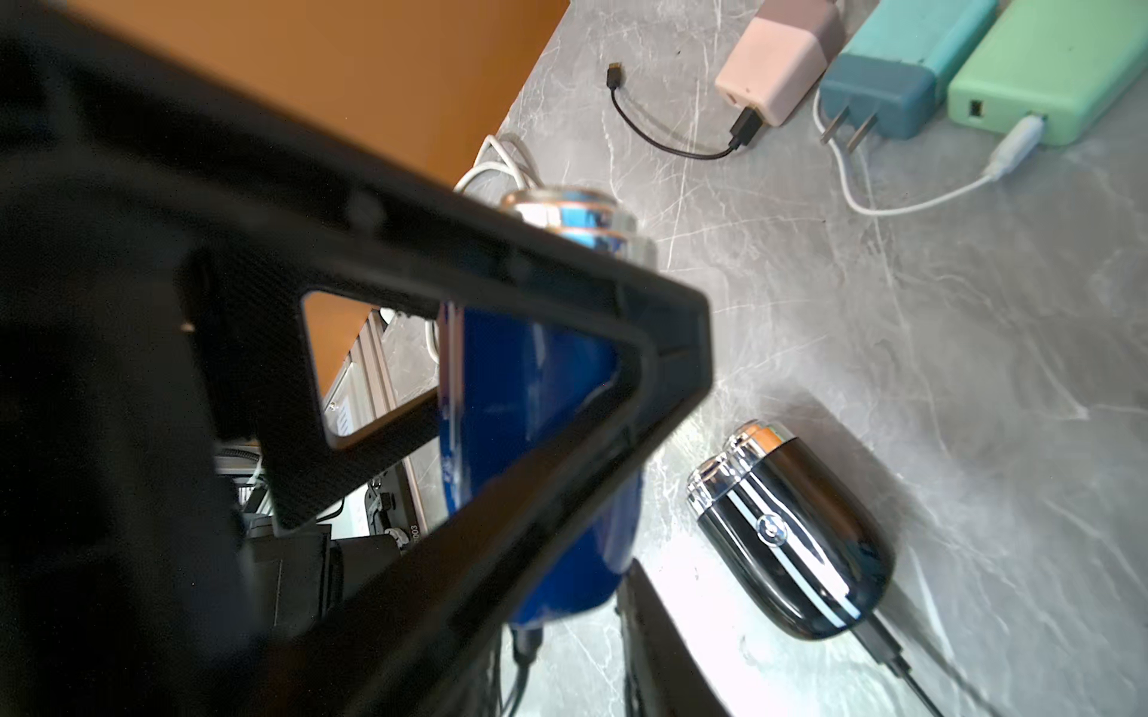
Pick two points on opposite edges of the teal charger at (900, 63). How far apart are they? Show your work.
Actual size ≈ 4.4 cm
Edge pixels: (858, 31), (944, 97)
Size in pixels = √((944 - 858)² + (97 - 31)²) = 108 px
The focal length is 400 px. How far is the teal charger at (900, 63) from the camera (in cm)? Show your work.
Distance = focal length · actual size / size in pixels = 400 · 4.4 / 108 = 16.3 cm
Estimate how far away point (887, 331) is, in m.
0.169
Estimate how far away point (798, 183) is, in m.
0.205
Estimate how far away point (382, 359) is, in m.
0.495
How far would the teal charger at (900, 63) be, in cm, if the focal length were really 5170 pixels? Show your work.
Distance = focal length · actual size / size in pixels = 5170 · 4.4 / 108 = 210.6 cm
